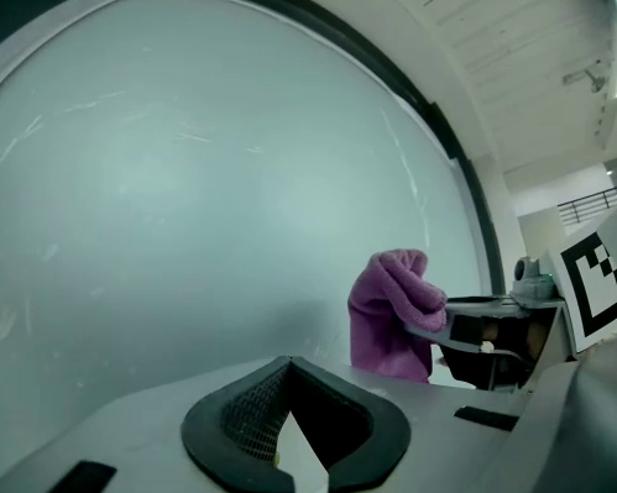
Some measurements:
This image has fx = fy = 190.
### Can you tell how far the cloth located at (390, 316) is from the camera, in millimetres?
About 140 mm.

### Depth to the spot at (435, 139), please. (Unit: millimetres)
It's about 856 mm away.

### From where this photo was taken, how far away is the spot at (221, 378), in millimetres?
The spot at (221, 378) sits about 113 mm away.

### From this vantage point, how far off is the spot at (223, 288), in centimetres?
It's 13.2 cm away.

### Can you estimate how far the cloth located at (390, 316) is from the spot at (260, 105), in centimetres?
27.9 cm or so.

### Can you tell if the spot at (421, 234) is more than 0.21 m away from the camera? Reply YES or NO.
YES.

